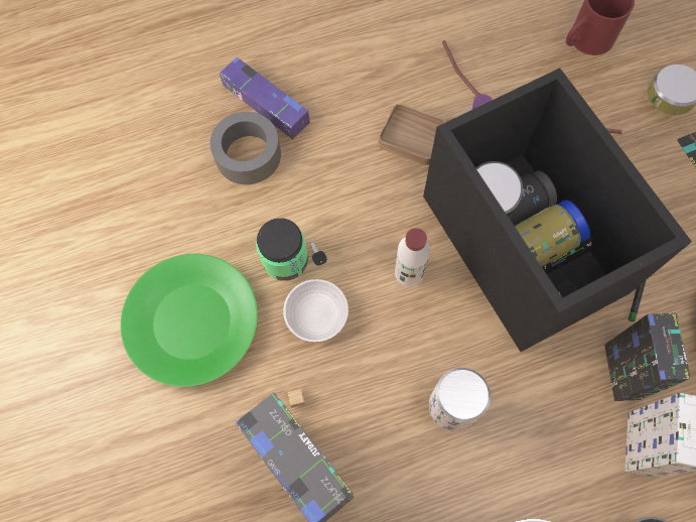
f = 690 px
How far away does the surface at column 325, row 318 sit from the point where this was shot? I'd say 42.6 in.
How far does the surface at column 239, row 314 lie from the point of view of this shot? It's about 42.6 in away.
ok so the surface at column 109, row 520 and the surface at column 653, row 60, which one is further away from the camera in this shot The surface at column 653, row 60 sits farther back.
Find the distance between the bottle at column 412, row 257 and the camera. I'd estimate 39.2 in.
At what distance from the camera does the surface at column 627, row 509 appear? That's 38.7 in.
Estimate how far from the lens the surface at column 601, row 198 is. About 39.8 in.
